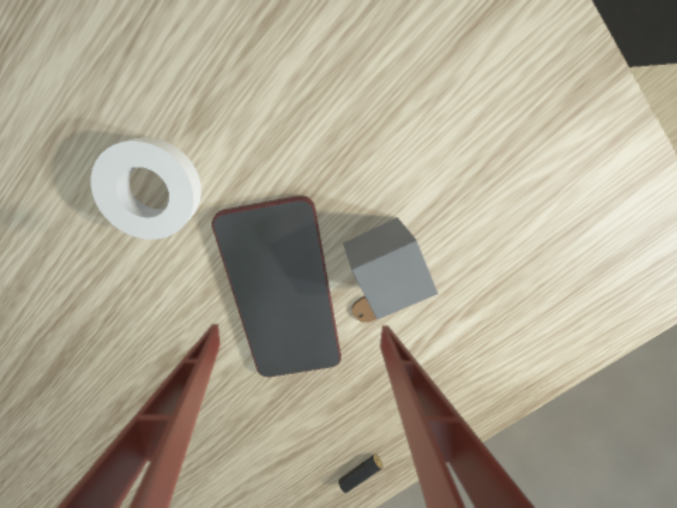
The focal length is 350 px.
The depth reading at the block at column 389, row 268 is 21.8cm.
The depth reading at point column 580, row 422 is 54.5cm.
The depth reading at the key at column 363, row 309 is 27.6cm.
